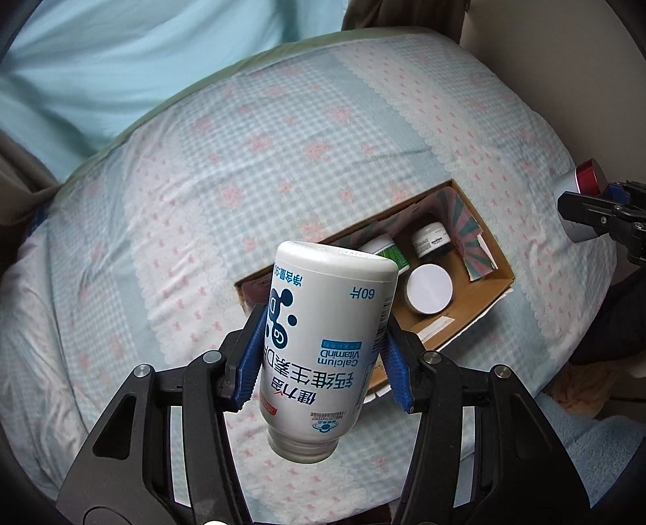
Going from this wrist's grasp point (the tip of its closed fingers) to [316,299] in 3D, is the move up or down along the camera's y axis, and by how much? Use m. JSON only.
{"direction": "up", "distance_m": 0.018}

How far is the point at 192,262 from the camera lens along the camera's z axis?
0.370 metres

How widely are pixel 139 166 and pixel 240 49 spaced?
56.1 cm

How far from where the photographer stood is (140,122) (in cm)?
46.2

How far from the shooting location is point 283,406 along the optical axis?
0.083 meters

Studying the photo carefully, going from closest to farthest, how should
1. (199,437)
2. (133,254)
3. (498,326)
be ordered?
(199,437), (498,326), (133,254)

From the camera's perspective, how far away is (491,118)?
447 millimetres

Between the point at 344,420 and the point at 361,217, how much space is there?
0.330m

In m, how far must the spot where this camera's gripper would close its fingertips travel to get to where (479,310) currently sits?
0.225

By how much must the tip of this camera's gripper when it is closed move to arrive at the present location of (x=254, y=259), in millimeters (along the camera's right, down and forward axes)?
(-104, -17, 240)

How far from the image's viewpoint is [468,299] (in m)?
0.296

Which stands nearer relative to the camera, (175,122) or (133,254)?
(133,254)

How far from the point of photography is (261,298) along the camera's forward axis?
31.7cm

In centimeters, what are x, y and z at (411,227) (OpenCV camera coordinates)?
(13.9, -3.1, 37.6)

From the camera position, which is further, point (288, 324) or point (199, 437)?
point (288, 324)

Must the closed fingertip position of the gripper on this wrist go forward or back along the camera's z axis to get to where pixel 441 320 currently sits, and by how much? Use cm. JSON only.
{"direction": "forward", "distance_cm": 15.8}

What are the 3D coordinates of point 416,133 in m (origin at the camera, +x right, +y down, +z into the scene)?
(0.184, -0.223, 0.429)

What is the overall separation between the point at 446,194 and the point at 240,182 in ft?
1.095

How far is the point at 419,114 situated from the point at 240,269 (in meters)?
0.464

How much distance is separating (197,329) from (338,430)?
1.089 feet

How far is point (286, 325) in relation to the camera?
83 millimetres

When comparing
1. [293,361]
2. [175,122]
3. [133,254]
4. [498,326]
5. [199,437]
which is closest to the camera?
[199,437]

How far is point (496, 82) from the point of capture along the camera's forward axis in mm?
497

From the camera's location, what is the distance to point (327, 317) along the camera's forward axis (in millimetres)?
79

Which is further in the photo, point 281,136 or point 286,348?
point 281,136

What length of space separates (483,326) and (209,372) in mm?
408

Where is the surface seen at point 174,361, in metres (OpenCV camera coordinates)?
(-0.245, 0.188, 0.325)
